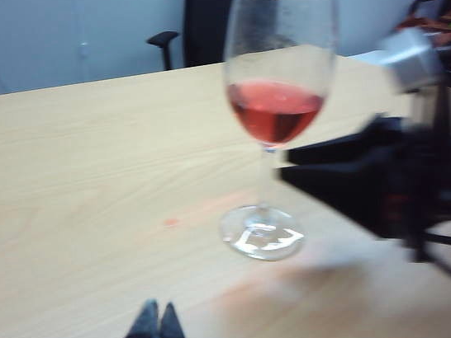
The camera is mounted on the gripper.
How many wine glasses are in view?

Just one.

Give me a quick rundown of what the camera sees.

A stemmed glass partly filled with pinkish-red liquid stands on a light wood table, with a black gripper-like mechanism beside it on the right. Dark fingertips poke in at the bottom edge. Part of a black chair and a blue-grey wall are visible in the background.

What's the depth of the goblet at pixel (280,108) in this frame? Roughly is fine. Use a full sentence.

The distance between the lens and the goblet at pixel (280,108) is 252 millimetres.

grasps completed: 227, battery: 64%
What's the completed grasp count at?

It's at 227 grasps completed.

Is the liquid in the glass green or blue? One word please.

Pink.

